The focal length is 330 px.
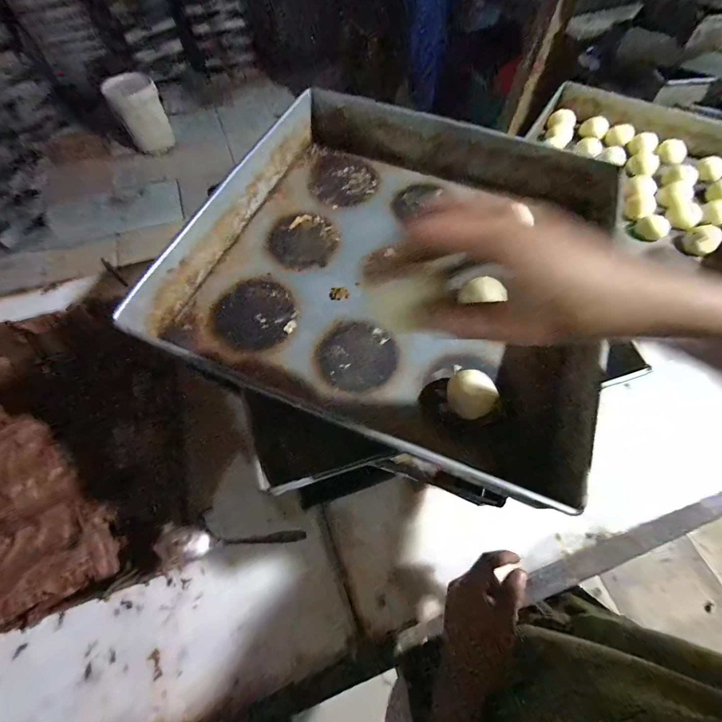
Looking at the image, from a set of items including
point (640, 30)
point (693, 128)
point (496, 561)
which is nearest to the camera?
point (496, 561)

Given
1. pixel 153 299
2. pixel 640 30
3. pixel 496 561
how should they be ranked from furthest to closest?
pixel 640 30, pixel 496 561, pixel 153 299

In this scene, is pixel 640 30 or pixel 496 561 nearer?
pixel 496 561

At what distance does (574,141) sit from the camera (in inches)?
27.04

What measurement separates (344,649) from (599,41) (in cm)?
216.3

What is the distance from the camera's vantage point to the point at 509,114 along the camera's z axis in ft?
5.441

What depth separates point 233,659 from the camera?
0.397 metres

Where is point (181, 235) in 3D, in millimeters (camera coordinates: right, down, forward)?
(-182, -127, 328)

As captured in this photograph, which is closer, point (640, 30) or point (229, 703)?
point (229, 703)

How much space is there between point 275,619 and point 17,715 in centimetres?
30.6

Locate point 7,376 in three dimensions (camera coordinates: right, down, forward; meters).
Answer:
(-0.600, 0.025, 0.551)

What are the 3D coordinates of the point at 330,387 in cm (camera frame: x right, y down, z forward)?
(-3.0, 2.6, 32.2)

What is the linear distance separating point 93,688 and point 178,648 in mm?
107

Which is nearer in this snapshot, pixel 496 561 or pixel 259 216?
pixel 496 561

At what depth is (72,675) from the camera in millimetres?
396

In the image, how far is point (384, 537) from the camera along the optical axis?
44.9 cm

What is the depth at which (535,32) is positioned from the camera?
1341mm

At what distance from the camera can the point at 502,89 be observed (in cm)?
171.2

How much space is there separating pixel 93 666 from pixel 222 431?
30.3 cm

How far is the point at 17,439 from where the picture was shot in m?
0.370

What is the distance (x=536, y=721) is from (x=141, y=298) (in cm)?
52.3

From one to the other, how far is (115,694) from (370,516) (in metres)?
0.357

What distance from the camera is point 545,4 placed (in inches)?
50.04
